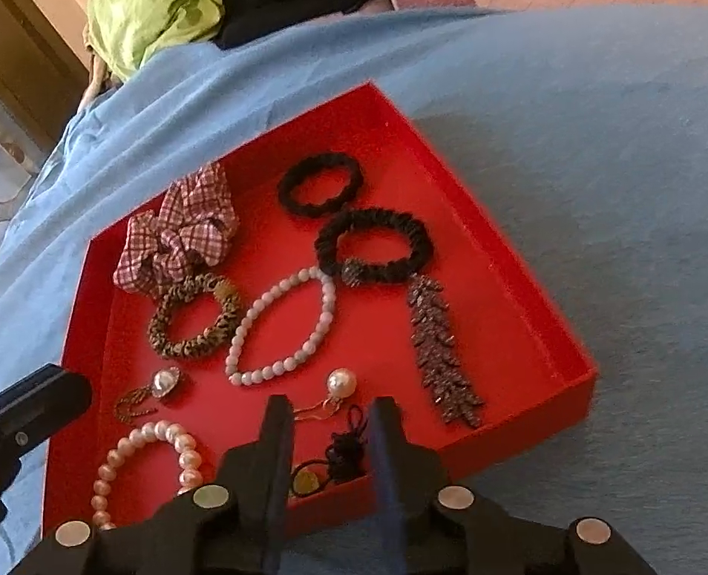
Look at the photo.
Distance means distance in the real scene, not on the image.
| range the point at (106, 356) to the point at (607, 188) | 30.8 cm |
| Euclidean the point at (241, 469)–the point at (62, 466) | 17.0 cm |
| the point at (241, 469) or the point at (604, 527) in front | the point at (604, 527) |
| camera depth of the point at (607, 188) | 19.8 cm |
